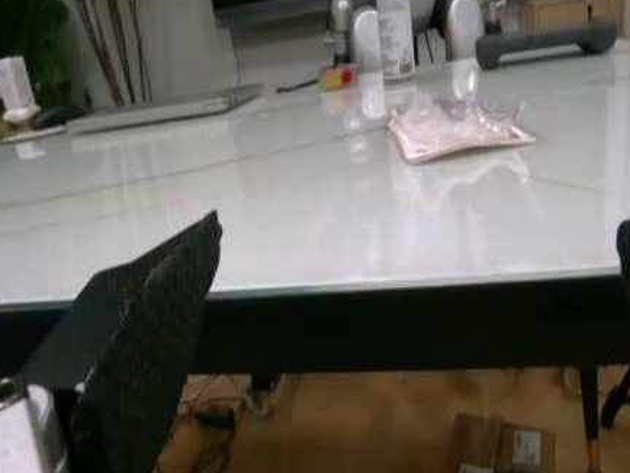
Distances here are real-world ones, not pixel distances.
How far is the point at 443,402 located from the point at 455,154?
3.730 ft

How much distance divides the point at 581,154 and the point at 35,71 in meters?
2.976

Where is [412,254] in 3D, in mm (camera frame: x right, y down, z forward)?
(53, 7, 248)

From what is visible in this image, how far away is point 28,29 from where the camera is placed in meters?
2.628

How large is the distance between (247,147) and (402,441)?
37.79 inches

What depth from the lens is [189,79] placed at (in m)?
2.774

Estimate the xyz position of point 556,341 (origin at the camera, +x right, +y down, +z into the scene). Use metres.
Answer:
(0.120, 0.039, 0.220)

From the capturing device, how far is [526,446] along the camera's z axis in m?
0.893

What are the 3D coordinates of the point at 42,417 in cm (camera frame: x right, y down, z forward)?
(-3.9, 2.0, 7.3)

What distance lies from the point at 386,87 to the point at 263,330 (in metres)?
0.527

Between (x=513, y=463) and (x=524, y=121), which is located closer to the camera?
(x=524, y=121)

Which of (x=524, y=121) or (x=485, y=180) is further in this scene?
(x=524, y=121)

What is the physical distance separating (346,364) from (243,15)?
7.884 feet

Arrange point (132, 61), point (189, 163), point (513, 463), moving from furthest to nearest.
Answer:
point (132, 61) > point (513, 463) > point (189, 163)

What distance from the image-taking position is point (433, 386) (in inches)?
56.87

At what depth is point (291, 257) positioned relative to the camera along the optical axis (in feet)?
0.910

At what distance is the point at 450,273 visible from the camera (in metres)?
0.223

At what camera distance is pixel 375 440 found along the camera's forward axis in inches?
51.98

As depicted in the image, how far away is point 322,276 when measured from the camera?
0.817 feet

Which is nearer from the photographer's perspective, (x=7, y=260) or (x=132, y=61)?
(x=7, y=260)

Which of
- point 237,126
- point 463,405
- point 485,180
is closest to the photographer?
point 485,180

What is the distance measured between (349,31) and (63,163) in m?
0.640

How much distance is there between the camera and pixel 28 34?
2632mm
